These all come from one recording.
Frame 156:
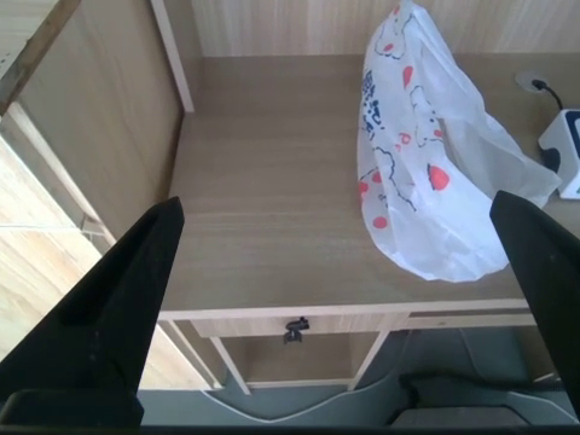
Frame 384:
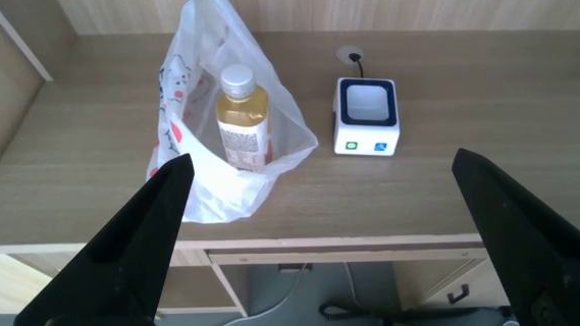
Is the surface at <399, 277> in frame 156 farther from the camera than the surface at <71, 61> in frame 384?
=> nope
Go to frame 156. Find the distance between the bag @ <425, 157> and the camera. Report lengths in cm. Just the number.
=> 41.3
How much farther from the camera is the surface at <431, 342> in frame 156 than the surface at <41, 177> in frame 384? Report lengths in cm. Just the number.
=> 61.2
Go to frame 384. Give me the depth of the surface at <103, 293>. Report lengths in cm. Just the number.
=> 7.1
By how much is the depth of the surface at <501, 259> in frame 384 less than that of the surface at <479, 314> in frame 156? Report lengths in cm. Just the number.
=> 39.8
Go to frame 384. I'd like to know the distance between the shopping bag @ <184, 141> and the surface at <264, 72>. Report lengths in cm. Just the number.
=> 21.7
